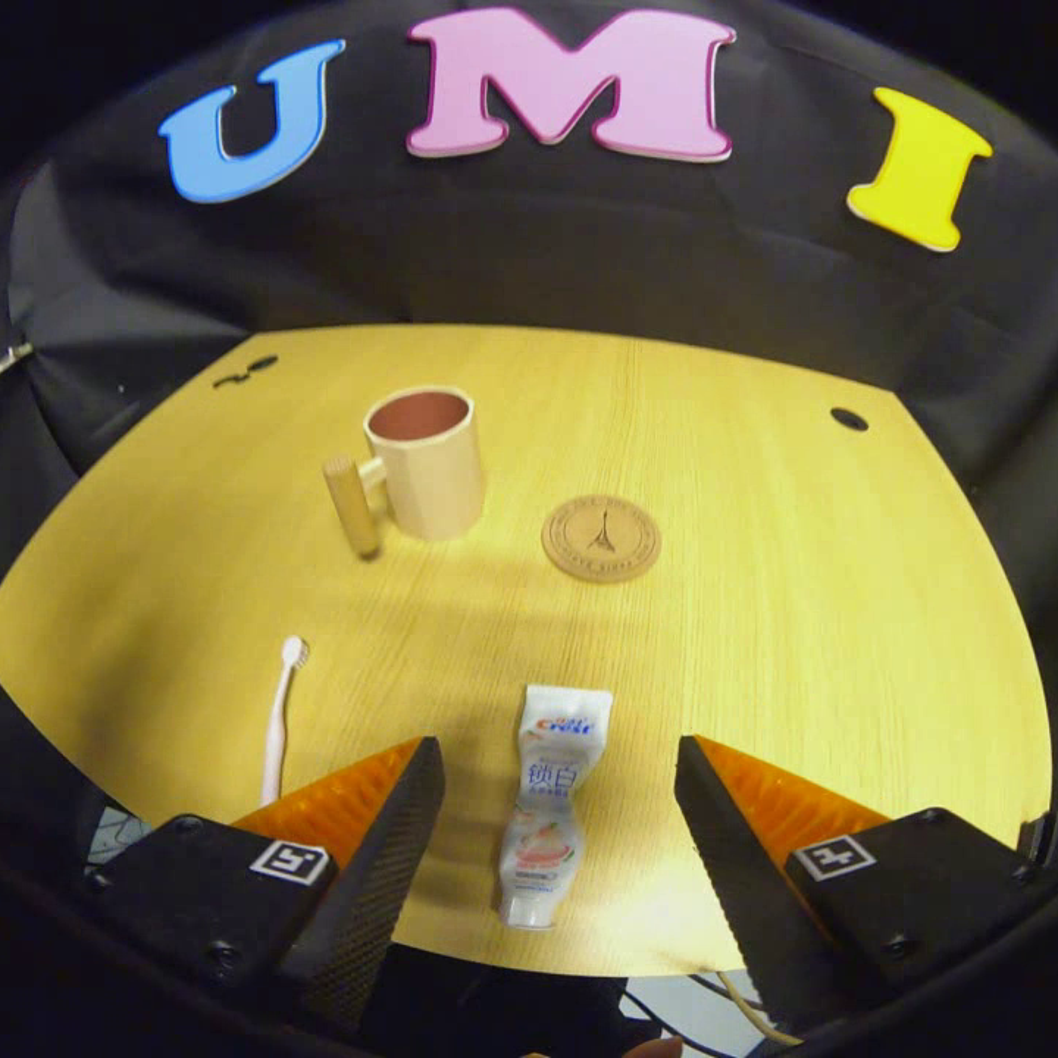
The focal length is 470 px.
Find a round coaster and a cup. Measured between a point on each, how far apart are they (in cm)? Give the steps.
Round coaster: at (600, 531), depth ≈ 34.8 cm
Cup: at (443, 497), depth ≈ 32.0 cm
Difference in the image plane ≈ 11.5 cm
Depth difference = 34.8 − 32.0 = 2.8 cm
Total distance = √(difference in the image plane² + depth difference²) = √(11.5² + 2.8²) = 11.8 cm
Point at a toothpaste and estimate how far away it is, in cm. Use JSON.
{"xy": [567, 714], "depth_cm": 24.0}
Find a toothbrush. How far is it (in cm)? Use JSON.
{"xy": [293, 644], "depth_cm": 26.8}
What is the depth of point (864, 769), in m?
0.21
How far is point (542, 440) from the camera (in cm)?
43.6
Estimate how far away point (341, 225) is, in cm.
44.7
